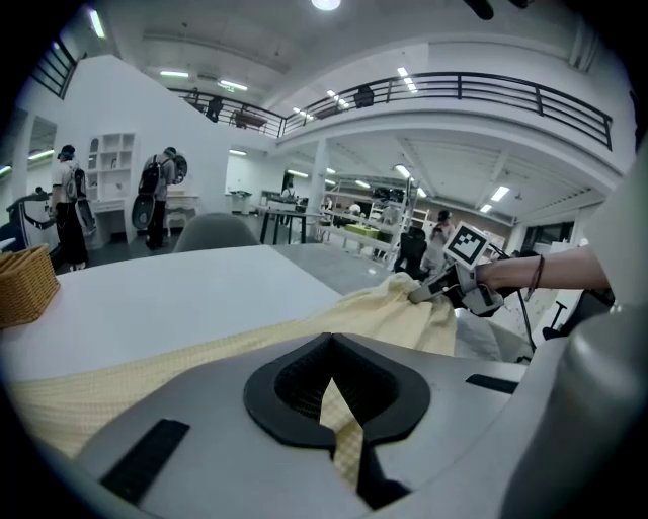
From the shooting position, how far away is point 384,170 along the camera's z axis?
175.33 inches

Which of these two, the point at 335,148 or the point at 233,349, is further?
the point at 335,148

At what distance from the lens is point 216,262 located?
31.7cm

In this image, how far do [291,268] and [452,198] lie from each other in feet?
23.041

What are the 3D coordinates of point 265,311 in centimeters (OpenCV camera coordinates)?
(-9.7, 8.3, 21.9)

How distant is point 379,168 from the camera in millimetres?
4520

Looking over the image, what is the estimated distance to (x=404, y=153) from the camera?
109.70 inches

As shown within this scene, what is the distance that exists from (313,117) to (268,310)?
17.107 ft

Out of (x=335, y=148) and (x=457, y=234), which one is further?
(x=335, y=148)

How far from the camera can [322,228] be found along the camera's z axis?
142.14 inches

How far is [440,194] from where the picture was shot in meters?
5.143

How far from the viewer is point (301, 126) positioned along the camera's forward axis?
381.7cm

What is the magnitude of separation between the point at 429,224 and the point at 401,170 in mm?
3076

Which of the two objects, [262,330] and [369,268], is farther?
[369,268]

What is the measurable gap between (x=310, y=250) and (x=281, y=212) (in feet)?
3.534

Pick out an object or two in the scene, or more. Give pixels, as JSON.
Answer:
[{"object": "cloth", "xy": [344, 416]}]

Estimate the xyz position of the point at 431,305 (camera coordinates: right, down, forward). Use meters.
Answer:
(0.205, 0.096, 0.265)

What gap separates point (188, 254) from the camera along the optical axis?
0.311 meters
